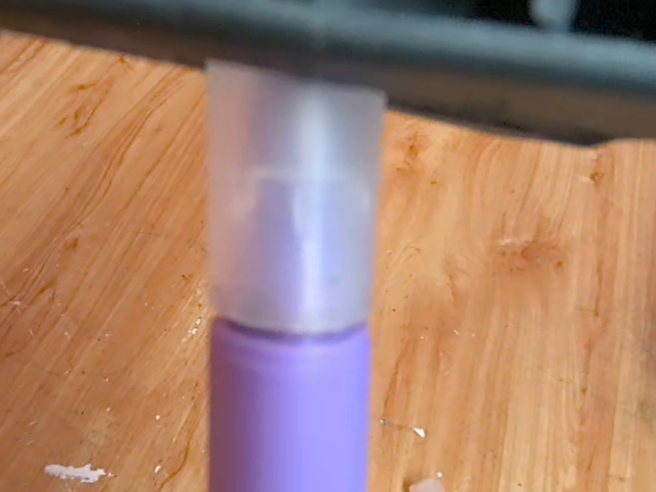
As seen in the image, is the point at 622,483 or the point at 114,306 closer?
the point at 622,483

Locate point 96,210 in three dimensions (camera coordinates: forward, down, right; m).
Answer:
(0.406, -0.021, -0.145)

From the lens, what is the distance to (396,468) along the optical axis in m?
0.32

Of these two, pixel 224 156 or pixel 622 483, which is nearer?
pixel 224 156

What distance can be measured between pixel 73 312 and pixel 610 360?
0.29 metres

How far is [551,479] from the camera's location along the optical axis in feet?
1.07

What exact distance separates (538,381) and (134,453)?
210mm

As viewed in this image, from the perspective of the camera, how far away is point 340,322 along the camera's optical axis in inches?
2.13

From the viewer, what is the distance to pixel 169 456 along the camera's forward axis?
0.31 meters

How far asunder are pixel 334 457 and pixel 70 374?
315 mm

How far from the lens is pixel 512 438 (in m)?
0.34

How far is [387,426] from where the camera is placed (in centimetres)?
33.6

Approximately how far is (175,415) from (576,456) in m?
0.20

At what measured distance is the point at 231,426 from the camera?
5.5cm

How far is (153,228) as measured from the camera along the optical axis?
0.40 metres

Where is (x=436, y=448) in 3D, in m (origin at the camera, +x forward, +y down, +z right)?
(0.330, 0.093, 0.052)

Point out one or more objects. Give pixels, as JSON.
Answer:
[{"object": "clear pen cap", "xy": [291, 195]}]
